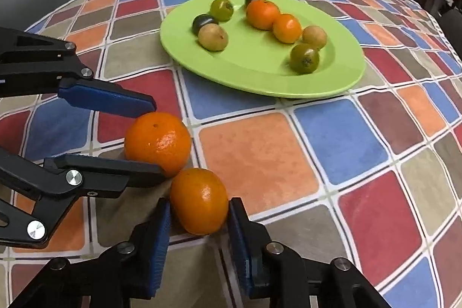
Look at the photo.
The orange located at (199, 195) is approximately 3 centimeters in width.
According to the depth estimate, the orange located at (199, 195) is 11 centimeters from the camera.
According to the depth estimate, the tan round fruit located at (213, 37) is 19 centimeters from the camera.
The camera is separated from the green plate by 20 centimeters.
